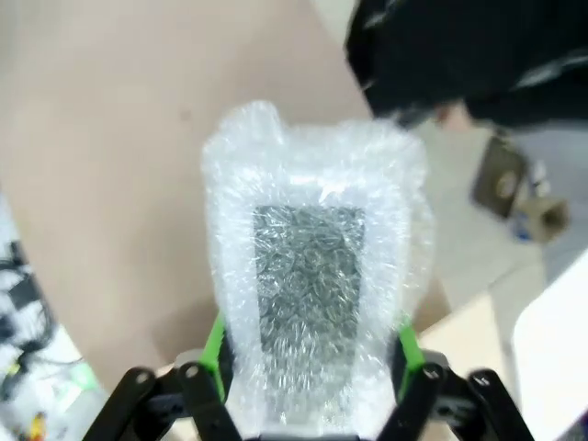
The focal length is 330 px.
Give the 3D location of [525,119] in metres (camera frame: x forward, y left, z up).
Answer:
(0.398, -0.348, 0.162)

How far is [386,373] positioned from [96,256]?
0.459 meters

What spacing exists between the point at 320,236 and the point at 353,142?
0.121 ft

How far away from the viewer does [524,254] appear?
154.2 centimetres

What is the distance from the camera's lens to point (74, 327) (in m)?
0.450

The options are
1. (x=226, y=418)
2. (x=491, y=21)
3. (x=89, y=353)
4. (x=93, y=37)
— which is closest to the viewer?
(x=226, y=418)

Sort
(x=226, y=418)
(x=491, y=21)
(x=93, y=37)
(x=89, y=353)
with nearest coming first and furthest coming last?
(x=226, y=418) < (x=491, y=21) < (x=93, y=37) < (x=89, y=353)

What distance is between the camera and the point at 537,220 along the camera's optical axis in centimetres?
131.9

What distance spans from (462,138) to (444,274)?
0.653 metres

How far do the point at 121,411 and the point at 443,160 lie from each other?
5.107 feet

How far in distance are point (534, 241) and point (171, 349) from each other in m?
1.675

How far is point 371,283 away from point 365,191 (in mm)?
34

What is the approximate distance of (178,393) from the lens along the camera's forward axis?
9.7cm

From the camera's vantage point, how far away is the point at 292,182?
0.112 m

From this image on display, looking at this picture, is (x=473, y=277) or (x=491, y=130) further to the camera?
(x=473, y=277)

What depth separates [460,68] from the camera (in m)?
0.392

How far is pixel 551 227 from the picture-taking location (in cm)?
135.6

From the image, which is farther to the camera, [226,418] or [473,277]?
[473,277]

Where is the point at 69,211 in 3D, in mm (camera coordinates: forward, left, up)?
(427, 341, 24)

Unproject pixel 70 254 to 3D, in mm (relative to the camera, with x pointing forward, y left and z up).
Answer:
(436, 346, -42)

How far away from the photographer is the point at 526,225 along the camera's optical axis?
1.409 meters

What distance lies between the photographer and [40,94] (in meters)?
0.395
